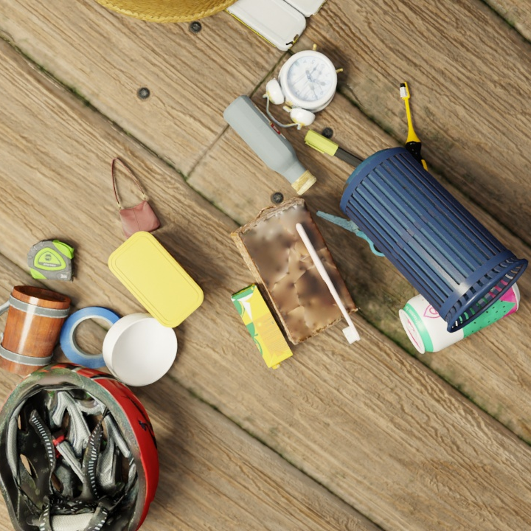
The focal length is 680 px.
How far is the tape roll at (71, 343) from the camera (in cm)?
99.7
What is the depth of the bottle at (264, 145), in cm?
98.6
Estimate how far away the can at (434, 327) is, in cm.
101.7
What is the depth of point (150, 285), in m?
0.927
